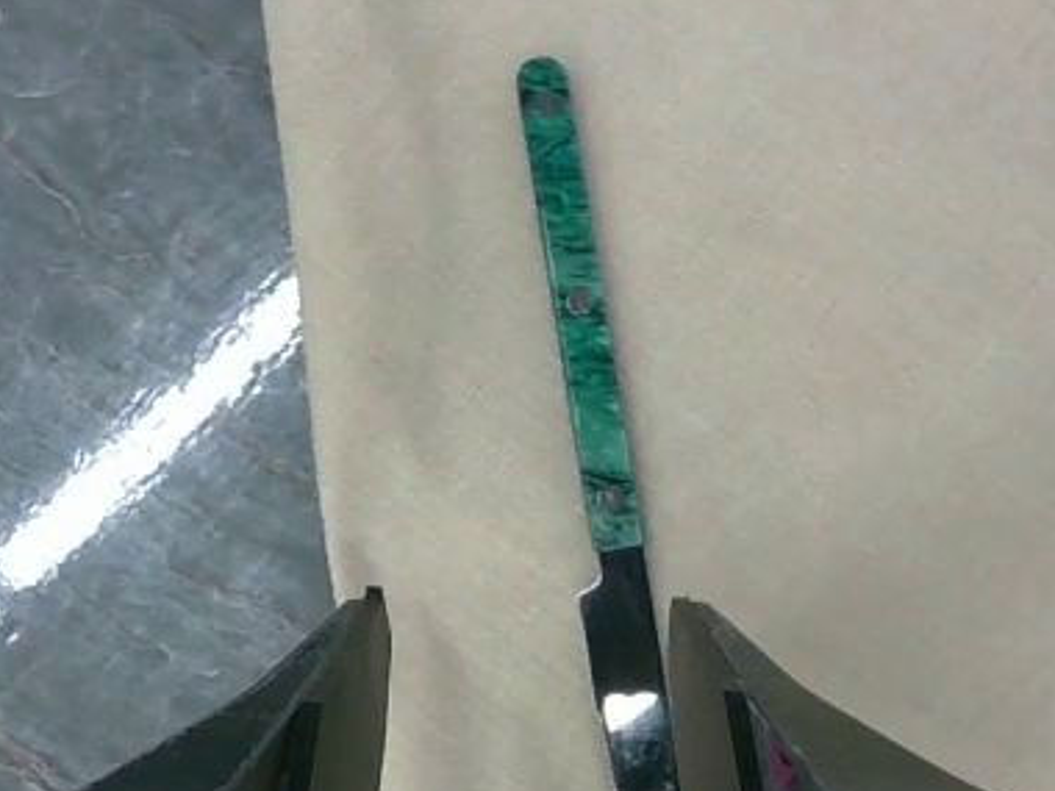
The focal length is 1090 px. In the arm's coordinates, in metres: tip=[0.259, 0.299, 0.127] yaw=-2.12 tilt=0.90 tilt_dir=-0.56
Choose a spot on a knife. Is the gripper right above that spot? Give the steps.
Knife: pixel (617, 606)
Where the gripper would land: (527, 581)
Error right in the image ≈ 0.020 m
Error up in the image ≈ -0.006 m
Image right, in the arm's axes = (cos(yaw), sin(yaw)) = (cos(-2.12), sin(-2.12)) = (-0.522, -0.853)
Image up, in the arm's axes = (-sin(yaw), cos(yaw)) = (0.853, -0.522)
Move = error right × image right + error up × image up = 0.020 × (-0.522, -0.853) + (-0.006) × (0.853, -0.522) = (-0.016, -0.014) m
Target = tip + move = (0.259, 0.299) + (-0.016, -0.014) = (0.243, 0.285) m
Length of the move = √((-0.016)² + (-0.014)²) = 0.021 m
Lined up (within 0.02 m)? 0.021 ≥ 0.02, so no
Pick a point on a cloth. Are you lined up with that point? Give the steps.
Cloth: pixel (1020, 253)
Where the gripper would land: (527, 581)
Error right in the image ≈ 0.119 m
Error up in the image ≈ 0.078 m
Image right, in the arm's axes = (cos(yaw), sin(yaw)) = (cos(-2.12), sin(-2.12)) = (-0.522, -0.853)
Image up, in the arm's axes = (-sin(yaw), cos(yaw)) = (0.853, -0.522)
Move = error right × image right + error up × image up = 0.119 × (-0.522, -0.853) + 0.078 × (0.853, -0.522) = (0.004, -0.142) m
Target = tip + move = (0.259, 0.299) + (0.004, -0.142) = (0.263, 0.157) m
Length of the move = √(0.004² + (-0.142)²) = 0.142 m
Lined up (within 0.02 m)? 0.142 ≥ 0.02, so no
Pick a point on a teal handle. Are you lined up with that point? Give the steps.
Teal handle: pixel (542, 87)
Where the gripper would land: (527, 581)
Error right in the image ≈ 0.004 m
Error up in the image ≈ 0.116 m
Image right, in the arm's axes = (cos(yaw), sin(yaw)) = (cos(-2.12), sin(-2.12)) = (-0.522, -0.853)
Image up, in the arm's axes = (-sin(yaw), cos(yaw)) = (0.853, -0.522)
Move = error right × image right + error up × image up = 0.004 × (-0.522, -0.853) + 0.116 × (0.853, -0.522) = (0.097, -0.064) m
Target = tip + move = (0.259, 0.299) + (0.097, -0.064) = (0.356, 0.235) m
Length of the move = √(0.097² + (-0.064)²) = 0.116 m
Lined up (within 0.02 m)? 0.116 ≥ 0.02, so no
